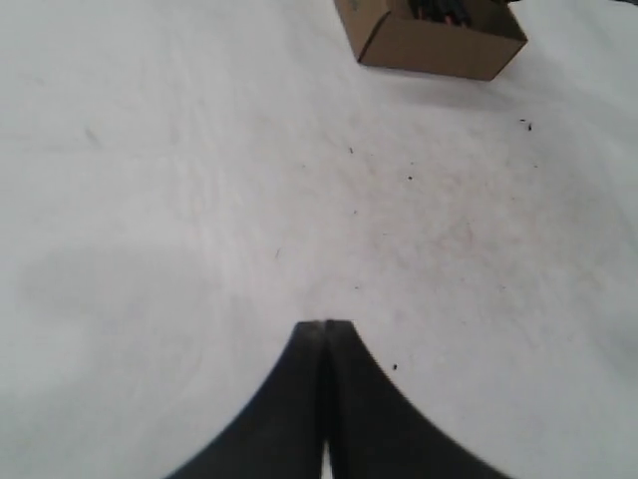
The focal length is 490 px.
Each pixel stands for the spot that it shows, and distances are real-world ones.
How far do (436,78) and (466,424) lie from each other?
0.30 meters

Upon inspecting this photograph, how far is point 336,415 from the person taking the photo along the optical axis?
0.09m

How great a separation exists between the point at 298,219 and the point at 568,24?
517 millimetres

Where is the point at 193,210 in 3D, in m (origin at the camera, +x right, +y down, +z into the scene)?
(-0.071, -0.005, 0.279)

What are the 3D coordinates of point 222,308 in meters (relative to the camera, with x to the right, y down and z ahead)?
(-0.050, 0.047, 0.256)

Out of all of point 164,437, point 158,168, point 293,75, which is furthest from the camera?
point 293,75

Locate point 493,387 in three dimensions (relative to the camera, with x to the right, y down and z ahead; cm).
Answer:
(10.5, 10.2, 29.8)

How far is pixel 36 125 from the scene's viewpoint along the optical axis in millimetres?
268

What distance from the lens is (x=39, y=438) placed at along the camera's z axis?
19.9 cm

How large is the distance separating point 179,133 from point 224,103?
0.04 m

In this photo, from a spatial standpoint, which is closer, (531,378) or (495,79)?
(531,378)

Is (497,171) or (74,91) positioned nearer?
(74,91)

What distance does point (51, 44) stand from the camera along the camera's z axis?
0.980 ft

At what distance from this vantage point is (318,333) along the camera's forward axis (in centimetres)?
10.6

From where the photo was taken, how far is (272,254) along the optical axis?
28.5cm

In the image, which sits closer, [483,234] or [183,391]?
[183,391]

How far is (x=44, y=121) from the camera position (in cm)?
27.1

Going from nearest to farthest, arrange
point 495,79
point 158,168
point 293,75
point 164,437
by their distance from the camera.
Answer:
point 164,437 → point 158,168 → point 293,75 → point 495,79

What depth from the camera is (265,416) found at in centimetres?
7.6

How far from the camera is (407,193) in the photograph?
356 mm

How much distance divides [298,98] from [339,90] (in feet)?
0.13

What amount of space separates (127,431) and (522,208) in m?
0.33

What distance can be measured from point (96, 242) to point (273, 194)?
0.11m
